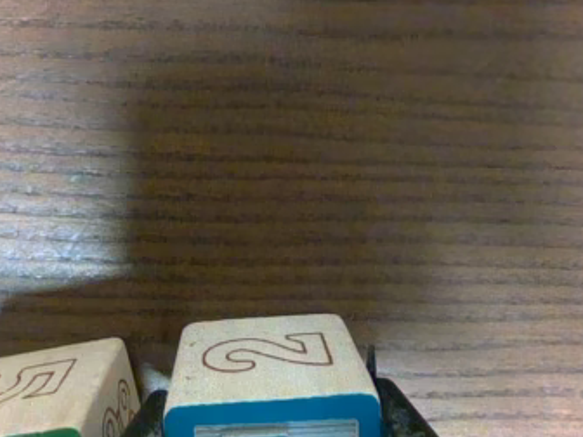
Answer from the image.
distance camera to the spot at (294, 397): 75mm.
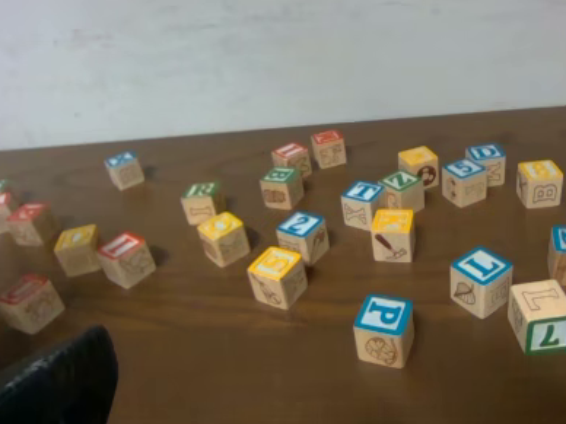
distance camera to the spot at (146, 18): 598mm.
